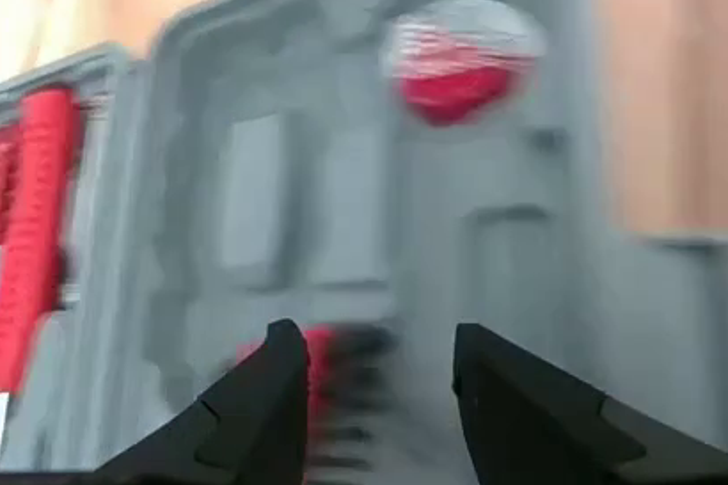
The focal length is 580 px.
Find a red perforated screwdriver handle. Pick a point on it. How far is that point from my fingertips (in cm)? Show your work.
Where the fingertips would meet: pixel (390, 352), depth ≈ 10.9 cm
Red perforated screwdriver handle: pixel (29, 272), depth ≈ 17.7 cm
Ahead = object depth − fingertip depth = 17.7 − 10.9 = 6.8 cm
Right of the fingertips ≈ -10.5 cm
Down from the fingertips ≈ -1.3 cm
Distance = √(ahead² + right² + down²) = √(6.8² + (-10.5)² + (-1.3)²) = 12.6 cm
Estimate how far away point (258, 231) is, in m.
0.148
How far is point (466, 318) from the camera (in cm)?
12.2
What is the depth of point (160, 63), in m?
0.175
